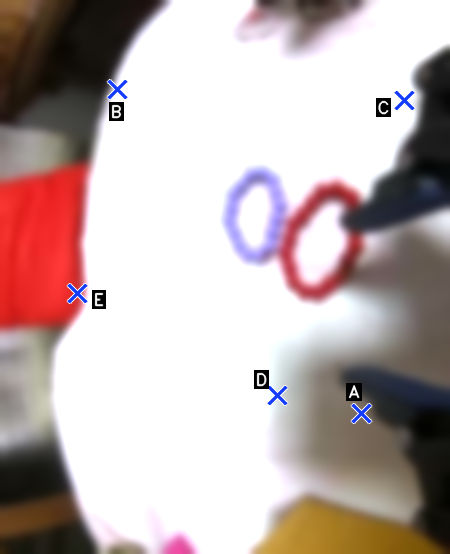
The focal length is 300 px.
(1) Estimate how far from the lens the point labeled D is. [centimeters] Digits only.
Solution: 19
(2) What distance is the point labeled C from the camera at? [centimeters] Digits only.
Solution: 12
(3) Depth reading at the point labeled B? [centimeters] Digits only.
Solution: 48
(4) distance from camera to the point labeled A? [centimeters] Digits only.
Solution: 14
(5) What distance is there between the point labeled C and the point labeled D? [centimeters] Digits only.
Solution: 20
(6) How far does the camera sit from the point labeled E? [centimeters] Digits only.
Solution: 61
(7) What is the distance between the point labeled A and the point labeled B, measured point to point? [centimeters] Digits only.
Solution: 63
